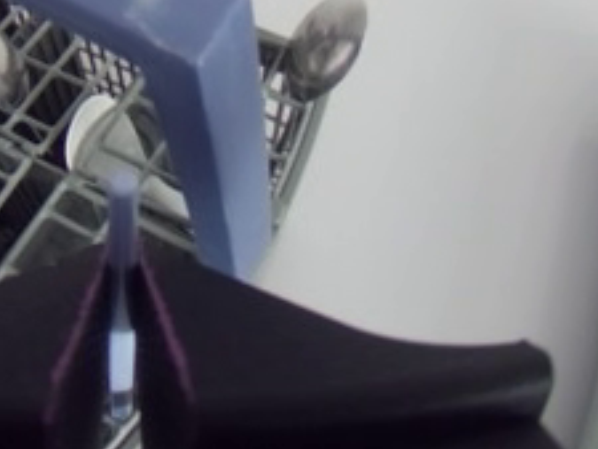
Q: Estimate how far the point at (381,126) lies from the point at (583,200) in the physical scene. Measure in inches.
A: 5.0 inches
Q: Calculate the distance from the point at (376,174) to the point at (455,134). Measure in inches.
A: 2.2 inches
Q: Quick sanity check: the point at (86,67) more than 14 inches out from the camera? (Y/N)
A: N
